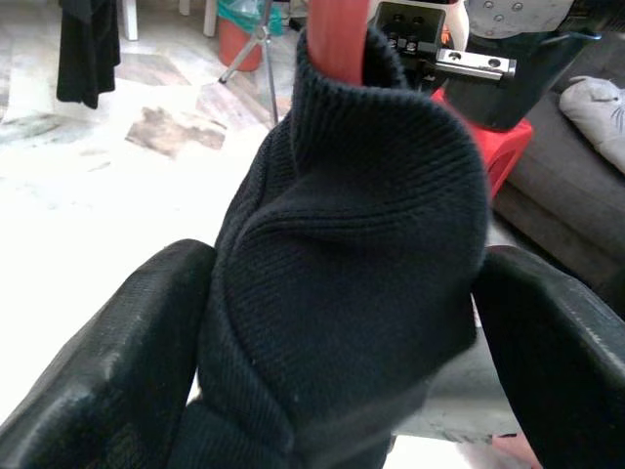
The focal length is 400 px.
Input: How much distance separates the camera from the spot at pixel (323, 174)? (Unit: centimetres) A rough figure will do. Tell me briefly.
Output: Looks like 7 cm.
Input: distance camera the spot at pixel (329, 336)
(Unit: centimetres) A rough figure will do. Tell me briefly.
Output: Maybe 8 cm.
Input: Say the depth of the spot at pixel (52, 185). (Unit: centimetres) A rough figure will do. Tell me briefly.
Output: 100 cm from the camera.
